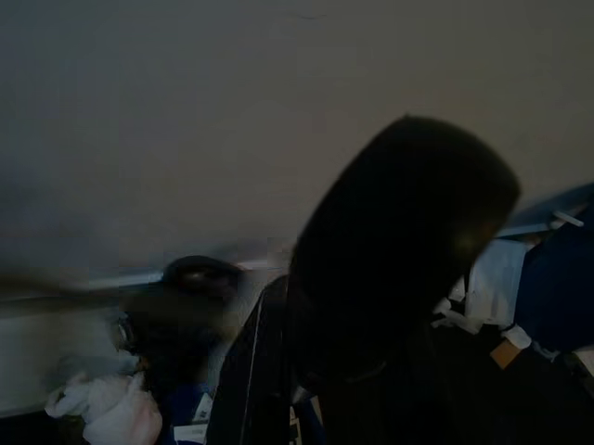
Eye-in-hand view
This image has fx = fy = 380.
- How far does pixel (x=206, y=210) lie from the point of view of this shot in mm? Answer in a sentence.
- In this image, the depth of pixel (x=206, y=210) is roughly 460 millimeters.
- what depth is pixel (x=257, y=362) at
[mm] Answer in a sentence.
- Seen from the camera, pixel (x=257, y=362) lies at a depth of 69 millimeters.
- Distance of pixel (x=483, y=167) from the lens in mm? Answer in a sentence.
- Pixel (x=483, y=167) sits 68 millimeters from the camera.
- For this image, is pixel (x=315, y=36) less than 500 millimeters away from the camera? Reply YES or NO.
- YES.
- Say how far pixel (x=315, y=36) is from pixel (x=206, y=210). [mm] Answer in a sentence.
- The estimated distance from pixel (x=206, y=210) to pixel (x=315, y=36) is 253 millimeters.
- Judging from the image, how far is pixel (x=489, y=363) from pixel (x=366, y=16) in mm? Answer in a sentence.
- The straight-line distance between pixel (x=489, y=363) and pixel (x=366, y=16) is 676 millimeters.
